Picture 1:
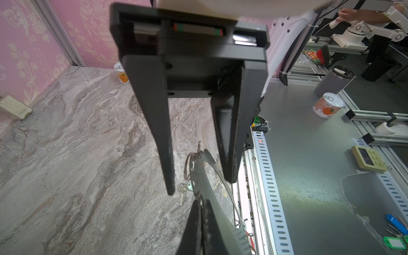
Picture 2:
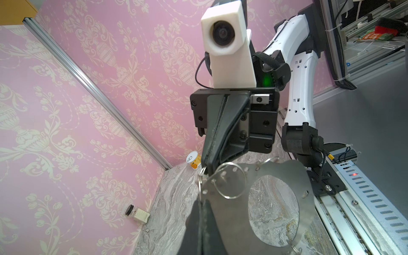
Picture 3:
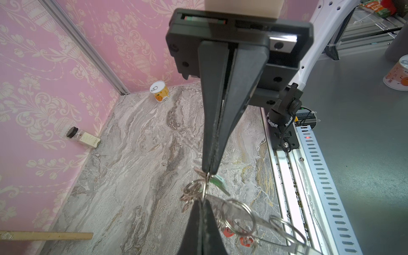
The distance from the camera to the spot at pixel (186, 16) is 10.5 cm.
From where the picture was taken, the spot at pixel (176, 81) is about 78.0 cm away.
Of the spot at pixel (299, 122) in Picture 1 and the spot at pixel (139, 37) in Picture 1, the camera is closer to the spot at pixel (139, 37) in Picture 1.
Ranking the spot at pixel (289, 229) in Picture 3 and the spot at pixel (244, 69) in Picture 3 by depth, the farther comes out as the spot at pixel (289, 229) in Picture 3.
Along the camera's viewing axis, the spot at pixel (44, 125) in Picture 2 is 55.1 cm out.
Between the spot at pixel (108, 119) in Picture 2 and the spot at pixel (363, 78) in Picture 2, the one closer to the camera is the spot at pixel (363, 78) in Picture 2.
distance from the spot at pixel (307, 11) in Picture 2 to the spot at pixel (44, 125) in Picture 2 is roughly 93.7 cm
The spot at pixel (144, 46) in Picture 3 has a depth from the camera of 64.5 cm.
